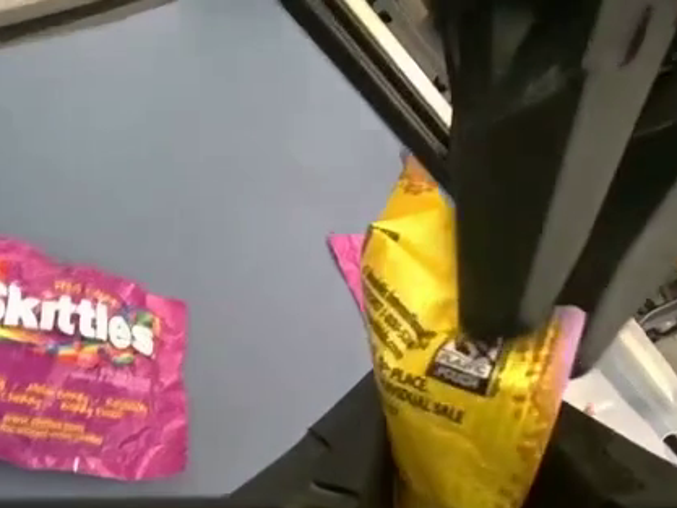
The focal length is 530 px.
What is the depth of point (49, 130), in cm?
20.0
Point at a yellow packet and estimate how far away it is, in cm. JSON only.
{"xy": [471, 391], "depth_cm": 7.0}
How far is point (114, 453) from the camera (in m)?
0.16
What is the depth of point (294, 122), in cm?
33.4
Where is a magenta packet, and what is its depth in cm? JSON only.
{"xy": [41, 388], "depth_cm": 15.1}
